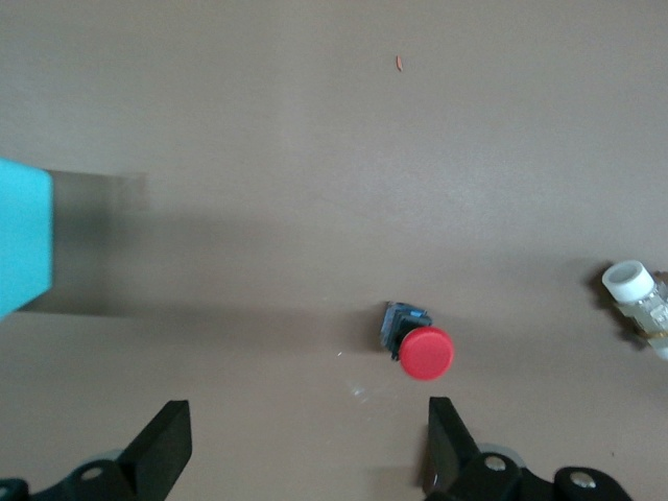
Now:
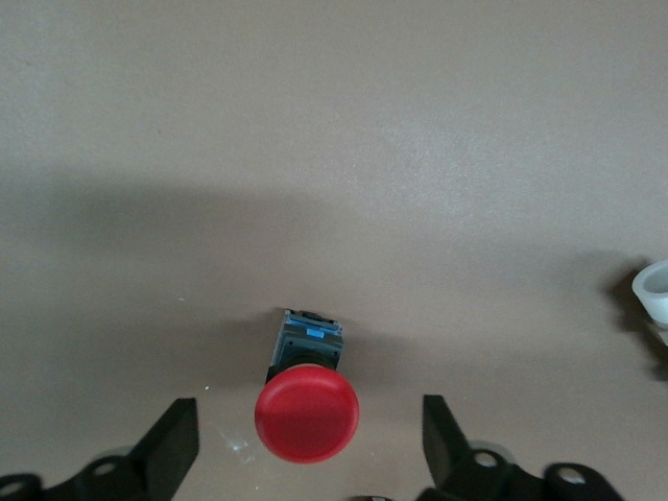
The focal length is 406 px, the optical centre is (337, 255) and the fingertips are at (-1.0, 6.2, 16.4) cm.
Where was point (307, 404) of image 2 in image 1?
[429, 346]
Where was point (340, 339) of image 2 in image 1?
[428, 317]
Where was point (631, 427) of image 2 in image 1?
[608, 373]
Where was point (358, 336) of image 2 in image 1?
[435, 317]
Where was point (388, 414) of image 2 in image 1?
[453, 369]
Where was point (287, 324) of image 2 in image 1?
[397, 309]
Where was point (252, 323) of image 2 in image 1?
[367, 311]
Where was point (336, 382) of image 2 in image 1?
[442, 334]
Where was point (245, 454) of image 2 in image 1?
[362, 396]
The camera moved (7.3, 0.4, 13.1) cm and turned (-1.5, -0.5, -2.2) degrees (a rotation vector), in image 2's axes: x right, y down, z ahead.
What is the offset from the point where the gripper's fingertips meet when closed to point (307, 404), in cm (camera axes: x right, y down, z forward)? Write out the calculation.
Match in image 1: (429, 346)
Lens distortion: small
Without the rotation = (429, 346) rotated by (1.5, 0.5, 2.2) degrees = (429, 339)
Disparity in x = 429 - 307 = 122 px
Pixels from centre = 429 - 337 = 92 px
Depth = (focal length · move right - pixels from centre · move ahead) / disparity = (406 · 7.3 - 92 · 13.1) / 122 = (2963.8 - 1205.2) / 122 = 1758.6 / 122 = 14.4 cm
Right of the camera = (x - centre x) · depth / focal length = (307 - 337) · 14.4 / 406 = -1.1 cm
Down from the camera = (y - centre y) · depth / focal length = (404 - 255) · 14.4 / 406 = 5.3 cm
Offset = (right, down, depth) - fingertips = (-1.1, 5.3, 14.4) - (-1.0, 6.2, 16.4) = (-0.1, -0.9, -2.0) cm
Between the fingers? maybe
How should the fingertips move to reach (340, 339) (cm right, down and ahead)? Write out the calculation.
Match in image 1: (428, 317)
Lens distortion: small
Without the rotation = (428, 317) rotated by (1.5, 0.5, 2.2) degrees = (429, 310)
Disparity in x = 429 - 340 = 89 px
Pixels from centre = 429 - 337 = 92 px
Depth = (focal length · move right - pixels from centre · move ahead) / disparity = (406 · 7.3 - 92 · 13.1) / 89 = (2963.8 - 1205.2) / 89 = 1758.6 / 89 = 19.8 cm
Right of the camera = (x - centre x) · depth / focal length = (340 - 337) · 19.8 / 406 = 0.1 cm
Down from the camera = (y - centre y) · depth / focal length = (339 - 255) · 19.8 / 406 = 4.1 cm
Offset = (right, down, depth) - fingertips = (0.1, 4.1, 19.8) - (-1.0, 6.2, 16.4) = (1.1, -2.1, 3.4) cm
Between the fingers? no
